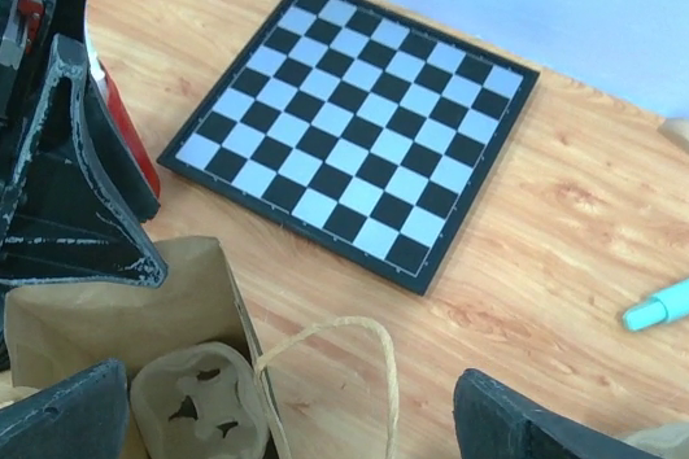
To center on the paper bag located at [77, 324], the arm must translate left.
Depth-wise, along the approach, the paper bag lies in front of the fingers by 4.5 in.
